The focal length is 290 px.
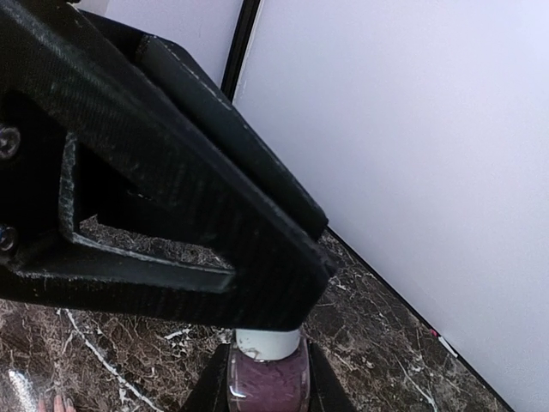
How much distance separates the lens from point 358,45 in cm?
49.2

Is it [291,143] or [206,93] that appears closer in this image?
[206,93]

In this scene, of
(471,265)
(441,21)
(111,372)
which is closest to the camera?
(111,372)

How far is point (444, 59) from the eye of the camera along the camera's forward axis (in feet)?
1.27

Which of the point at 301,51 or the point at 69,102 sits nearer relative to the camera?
the point at 69,102

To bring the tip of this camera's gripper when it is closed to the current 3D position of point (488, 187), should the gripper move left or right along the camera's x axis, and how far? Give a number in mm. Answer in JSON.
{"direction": "right", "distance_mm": 376}

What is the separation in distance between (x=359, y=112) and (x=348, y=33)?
16.1 cm

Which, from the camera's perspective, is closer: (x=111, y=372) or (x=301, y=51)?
(x=111, y=372)

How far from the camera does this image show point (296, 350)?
7.2 cm

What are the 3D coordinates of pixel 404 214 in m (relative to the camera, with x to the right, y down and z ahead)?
(0.269, 0.014, 0.531)

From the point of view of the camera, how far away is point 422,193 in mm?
493

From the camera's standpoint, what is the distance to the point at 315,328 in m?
0.45

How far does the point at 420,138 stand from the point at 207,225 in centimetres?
52.3

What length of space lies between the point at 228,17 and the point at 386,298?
2.424 feet

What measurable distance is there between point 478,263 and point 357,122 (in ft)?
1.18

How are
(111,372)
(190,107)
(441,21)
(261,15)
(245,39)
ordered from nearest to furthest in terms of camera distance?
(190,107)
(111,372)
(441,21)
(261,15)
(245,39)

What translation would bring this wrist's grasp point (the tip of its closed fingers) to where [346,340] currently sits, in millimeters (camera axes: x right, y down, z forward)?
(136, 173, 356)

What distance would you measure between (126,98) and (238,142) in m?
0.03

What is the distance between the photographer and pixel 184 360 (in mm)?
357

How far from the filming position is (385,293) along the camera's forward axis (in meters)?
0.55

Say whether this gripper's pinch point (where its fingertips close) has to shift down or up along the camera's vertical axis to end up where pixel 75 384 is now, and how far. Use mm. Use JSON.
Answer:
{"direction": "down", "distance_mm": 178}

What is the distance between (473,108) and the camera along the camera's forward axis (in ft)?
1.25

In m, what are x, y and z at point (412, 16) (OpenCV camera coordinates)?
(0.256, -0.332, 0.397)

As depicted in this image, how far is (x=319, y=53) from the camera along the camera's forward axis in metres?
0.56

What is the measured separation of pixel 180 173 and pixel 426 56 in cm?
53.0

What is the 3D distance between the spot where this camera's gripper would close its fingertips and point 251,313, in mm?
51

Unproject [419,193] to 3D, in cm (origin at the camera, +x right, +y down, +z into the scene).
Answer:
(28.5, -2.5, 49.9)
